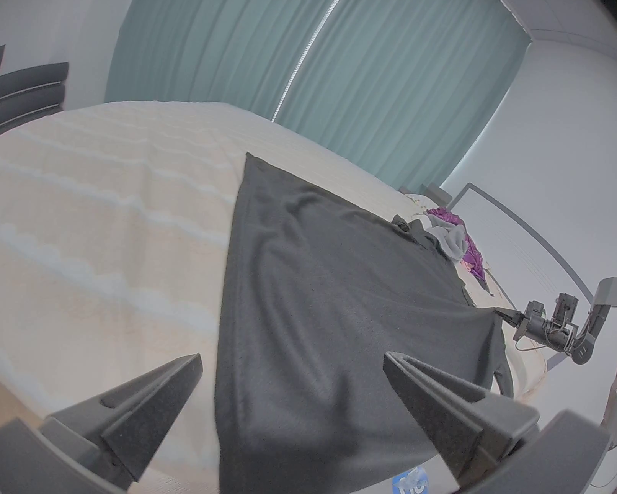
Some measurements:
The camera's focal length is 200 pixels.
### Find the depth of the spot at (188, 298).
Roughly 11.0 centimeters from the viewpoint.

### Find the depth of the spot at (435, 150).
Roughly 159.9 centimeters from the viewpoint.

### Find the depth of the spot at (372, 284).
Roughly 22.0 centimeters from the viewpoint.

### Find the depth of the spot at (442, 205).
Roughly 166.8 centimeters from the viewpoint.

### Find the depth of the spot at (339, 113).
Roughly 141.8 centimeters from the viewpoint.

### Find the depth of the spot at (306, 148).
Roughly 76.0 centimeters from the viewpoint.

